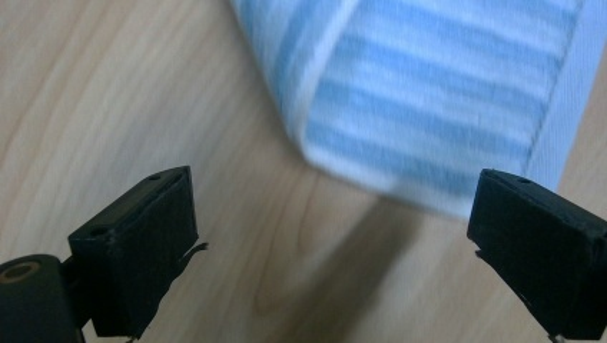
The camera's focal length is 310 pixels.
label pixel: label not visible
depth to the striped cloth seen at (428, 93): 4.9 in
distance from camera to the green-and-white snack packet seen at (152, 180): not in this picture
